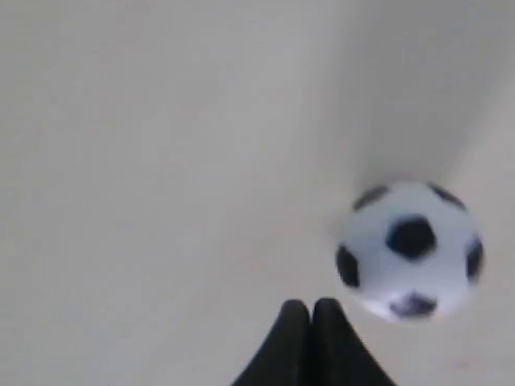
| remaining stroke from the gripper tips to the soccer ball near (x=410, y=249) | 1.2 cm |
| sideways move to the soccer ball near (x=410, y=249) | 2.4 cm to the right |
